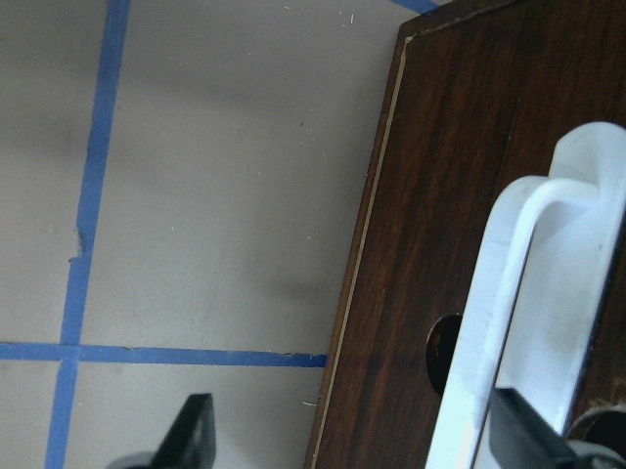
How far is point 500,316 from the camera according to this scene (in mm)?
140

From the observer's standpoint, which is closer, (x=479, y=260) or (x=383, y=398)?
(x=479, y=260)

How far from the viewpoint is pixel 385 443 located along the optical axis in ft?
0.798

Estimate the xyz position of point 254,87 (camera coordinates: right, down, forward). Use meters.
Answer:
(-0.037, -0.084, 0.262)

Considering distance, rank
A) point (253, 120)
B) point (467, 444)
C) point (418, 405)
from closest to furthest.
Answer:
point (467, 444)
point (418, 405)
point (253, 120)

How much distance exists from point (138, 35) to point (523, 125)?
19.4cm

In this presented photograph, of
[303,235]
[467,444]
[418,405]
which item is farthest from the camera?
[303,235]

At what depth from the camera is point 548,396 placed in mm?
147

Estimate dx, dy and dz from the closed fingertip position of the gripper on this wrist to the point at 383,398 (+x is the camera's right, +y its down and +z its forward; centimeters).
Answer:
(2.5, 3.2, 9.0)

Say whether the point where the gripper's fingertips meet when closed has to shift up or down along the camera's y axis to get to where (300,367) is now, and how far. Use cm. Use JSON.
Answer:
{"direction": "down", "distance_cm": 3.4}

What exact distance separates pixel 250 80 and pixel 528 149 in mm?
156

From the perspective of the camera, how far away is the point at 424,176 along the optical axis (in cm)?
24.4

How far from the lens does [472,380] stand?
144 mm

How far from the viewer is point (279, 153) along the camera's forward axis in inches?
10.85

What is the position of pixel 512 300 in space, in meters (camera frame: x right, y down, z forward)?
(0.060, 0.021, 0.141)

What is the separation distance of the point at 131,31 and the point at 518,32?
188 millimetres

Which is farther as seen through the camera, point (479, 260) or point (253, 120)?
point (253, 120)

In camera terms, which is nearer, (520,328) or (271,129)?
(520,328)

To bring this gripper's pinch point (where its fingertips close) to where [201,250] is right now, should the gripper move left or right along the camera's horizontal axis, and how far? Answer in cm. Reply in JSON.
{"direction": "left", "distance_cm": 8.0}

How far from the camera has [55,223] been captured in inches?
9.33

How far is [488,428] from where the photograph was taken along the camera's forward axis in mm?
148

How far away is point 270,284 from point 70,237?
11.7 cm

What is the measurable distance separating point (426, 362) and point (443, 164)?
99mm

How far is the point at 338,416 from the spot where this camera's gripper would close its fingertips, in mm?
147

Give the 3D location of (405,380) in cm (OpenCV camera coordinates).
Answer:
(4.5, 7.8, 23.5)

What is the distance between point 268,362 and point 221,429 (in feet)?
0.175

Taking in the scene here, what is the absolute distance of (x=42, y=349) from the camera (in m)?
0.246
